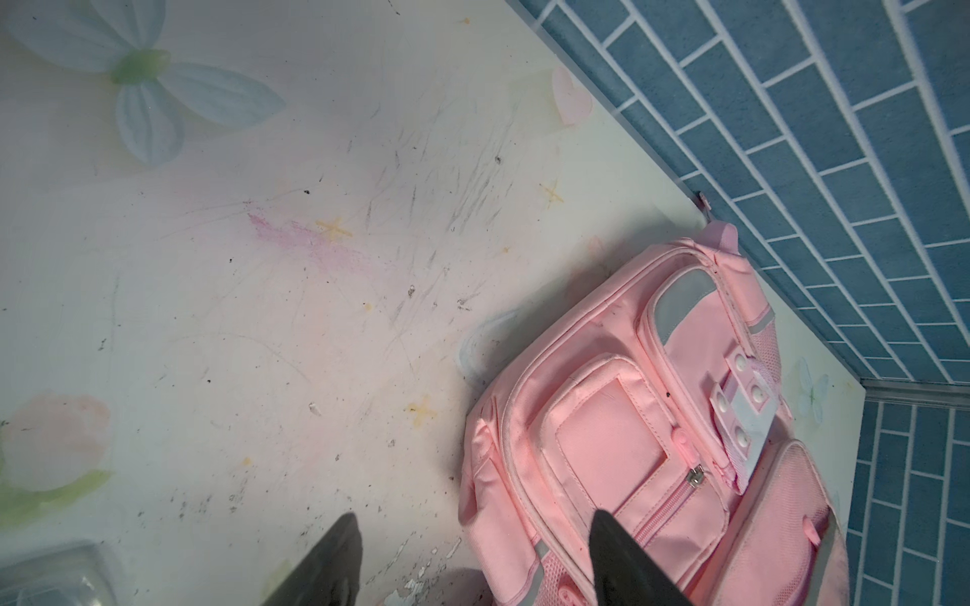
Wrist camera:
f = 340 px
Would the NumPy slice img[:, img.shape[1] // 2:] include the metal zip slider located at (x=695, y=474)? Return JSON. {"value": "yes"}
For someone facing the lens head-on, which arm, right or left, could reach the metal zip slider without crossing their body? Return JSON. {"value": "left"}
